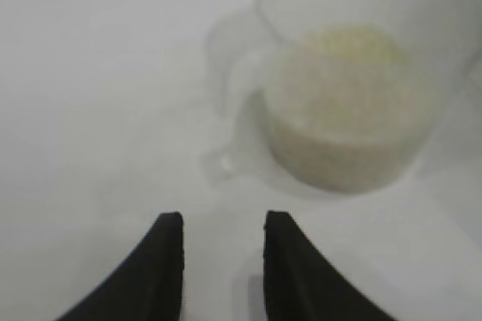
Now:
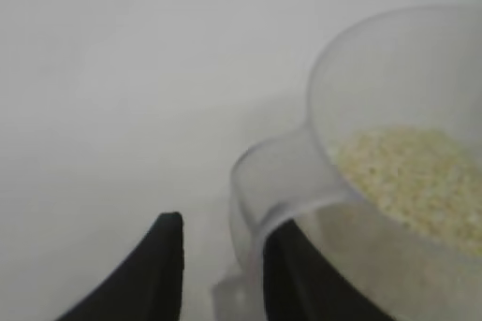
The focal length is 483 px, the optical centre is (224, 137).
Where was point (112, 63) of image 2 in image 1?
[105, 6]
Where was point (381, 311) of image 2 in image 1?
on the gripper
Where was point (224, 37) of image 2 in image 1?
out of view
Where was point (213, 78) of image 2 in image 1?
[194, 12]
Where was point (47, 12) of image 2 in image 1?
out of view
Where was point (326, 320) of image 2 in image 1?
on the gripper
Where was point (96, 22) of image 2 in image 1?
out of view
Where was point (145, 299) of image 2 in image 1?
on the gripper
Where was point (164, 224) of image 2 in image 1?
on the gripper
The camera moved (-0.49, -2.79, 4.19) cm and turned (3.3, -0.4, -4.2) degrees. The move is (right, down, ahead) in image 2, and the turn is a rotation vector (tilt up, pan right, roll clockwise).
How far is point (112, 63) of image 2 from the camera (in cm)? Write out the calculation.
Same point in image 1: (105, 6)
Lens distortion: small
Corrected for the turn = (105, 6) rotated by (-3.3, 0.4, 4.2) degrees = (119, 28)
Shift in y = 28 - 63 = -35 px
Pixels from centre = 28 - 137 = -109 px
Depth = (focal length × move down - pixels from centre × move ahead) / shift = (483 × (-2.79) - (-109) × 4.19) / (-35) = (-1347.57 - (-456.71)) / (-35) = -890.86 / (-35) = 25.5 cm
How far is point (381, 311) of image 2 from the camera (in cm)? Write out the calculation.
Same point in image 1: it moves with the camera, so can't triangulate
Estimated depth ≈ 7.9 cm
